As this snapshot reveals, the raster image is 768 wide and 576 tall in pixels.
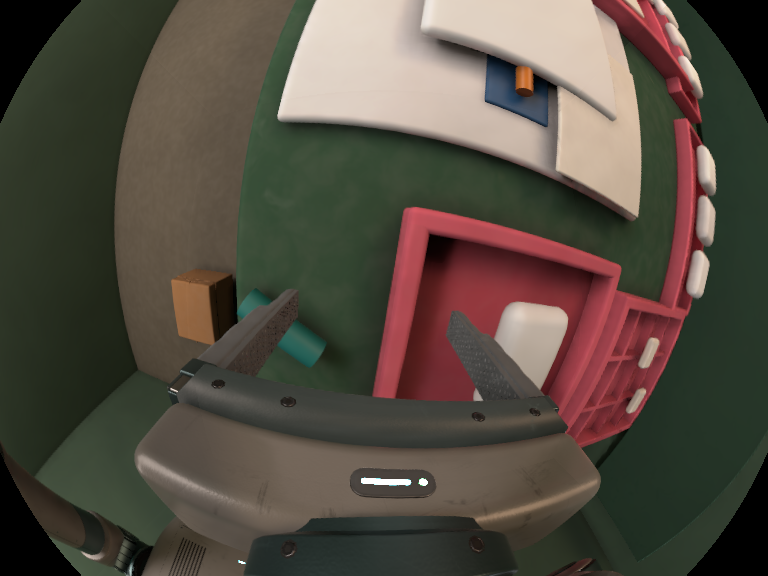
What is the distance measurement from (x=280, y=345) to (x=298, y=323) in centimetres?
4.1

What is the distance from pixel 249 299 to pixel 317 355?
121 millimetres

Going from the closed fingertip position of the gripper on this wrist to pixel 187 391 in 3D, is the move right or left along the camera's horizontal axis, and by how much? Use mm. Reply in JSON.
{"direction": "left", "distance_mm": 51}

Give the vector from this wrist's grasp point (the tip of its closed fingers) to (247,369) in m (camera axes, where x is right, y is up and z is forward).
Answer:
(-0.060, -0.019, -0.099)

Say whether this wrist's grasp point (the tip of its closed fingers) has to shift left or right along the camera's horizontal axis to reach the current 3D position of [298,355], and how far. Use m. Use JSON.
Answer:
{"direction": "left", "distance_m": 0.111}

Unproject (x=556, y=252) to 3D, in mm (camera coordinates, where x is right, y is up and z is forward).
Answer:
(238, 49, 288)

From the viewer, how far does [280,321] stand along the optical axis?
15.6 centimetres

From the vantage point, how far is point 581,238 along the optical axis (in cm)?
34.5

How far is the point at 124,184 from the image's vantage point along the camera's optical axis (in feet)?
2.767

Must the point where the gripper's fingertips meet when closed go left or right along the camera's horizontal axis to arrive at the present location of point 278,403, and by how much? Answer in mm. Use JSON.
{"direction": "left", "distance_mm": 23}

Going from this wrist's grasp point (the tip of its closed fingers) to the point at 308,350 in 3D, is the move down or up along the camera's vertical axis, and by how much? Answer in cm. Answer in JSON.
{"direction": "down", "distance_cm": 6.4}

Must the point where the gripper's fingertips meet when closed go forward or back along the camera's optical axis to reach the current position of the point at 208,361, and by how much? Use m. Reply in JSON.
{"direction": "back", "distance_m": 0.122}

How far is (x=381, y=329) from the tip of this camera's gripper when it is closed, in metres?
0.170

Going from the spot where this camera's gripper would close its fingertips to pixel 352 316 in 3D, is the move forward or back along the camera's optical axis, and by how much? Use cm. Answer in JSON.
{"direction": "forward", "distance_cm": 15.7}

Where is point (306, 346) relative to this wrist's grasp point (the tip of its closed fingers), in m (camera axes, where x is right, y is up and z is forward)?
(-0.098, -0.058, 0.120)

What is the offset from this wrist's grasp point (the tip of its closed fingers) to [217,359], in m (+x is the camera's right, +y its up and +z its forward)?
(-0.063, -0.009, -0.119)

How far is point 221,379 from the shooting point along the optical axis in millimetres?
65

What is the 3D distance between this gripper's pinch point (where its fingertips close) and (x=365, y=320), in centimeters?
16.3

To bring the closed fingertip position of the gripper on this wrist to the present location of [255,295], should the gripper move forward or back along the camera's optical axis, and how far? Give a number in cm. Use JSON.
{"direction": "forward", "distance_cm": 10.7}
